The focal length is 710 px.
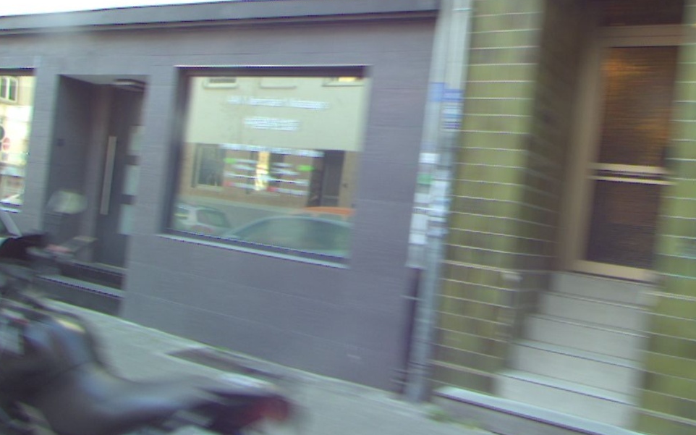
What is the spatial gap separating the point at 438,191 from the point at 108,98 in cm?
491

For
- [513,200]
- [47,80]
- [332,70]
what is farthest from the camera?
[47,80]

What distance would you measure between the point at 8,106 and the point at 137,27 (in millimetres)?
2982

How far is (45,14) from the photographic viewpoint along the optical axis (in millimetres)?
8641

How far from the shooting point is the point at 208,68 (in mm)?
7074

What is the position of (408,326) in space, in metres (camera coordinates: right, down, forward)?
(0.48, 0.82, 5.53)

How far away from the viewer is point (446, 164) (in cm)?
548

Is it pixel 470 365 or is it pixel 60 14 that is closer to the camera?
pixel 470 365

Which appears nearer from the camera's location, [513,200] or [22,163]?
[513,200]

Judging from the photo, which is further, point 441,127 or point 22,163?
point 22,163

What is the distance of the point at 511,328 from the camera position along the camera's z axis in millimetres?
5320

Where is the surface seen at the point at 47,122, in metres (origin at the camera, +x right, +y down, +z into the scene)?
(-3.45, -1.04, 8.39)

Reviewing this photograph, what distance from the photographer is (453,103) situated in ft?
18.1

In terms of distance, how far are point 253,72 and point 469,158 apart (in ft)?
8.06

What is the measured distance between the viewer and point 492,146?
5.40 m

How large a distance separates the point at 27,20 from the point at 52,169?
1.70m

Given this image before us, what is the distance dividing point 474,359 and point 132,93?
5.16 m

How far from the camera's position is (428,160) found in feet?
18.3

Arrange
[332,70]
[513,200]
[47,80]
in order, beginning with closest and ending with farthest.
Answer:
1. [513,200]
2. [332,70]
3. [47,80]

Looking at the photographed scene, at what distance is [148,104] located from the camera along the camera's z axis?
7.48 m

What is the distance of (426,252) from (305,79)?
2086 millimetres

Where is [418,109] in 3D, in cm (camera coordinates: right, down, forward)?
(58, -83, 575)

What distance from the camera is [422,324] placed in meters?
5.60
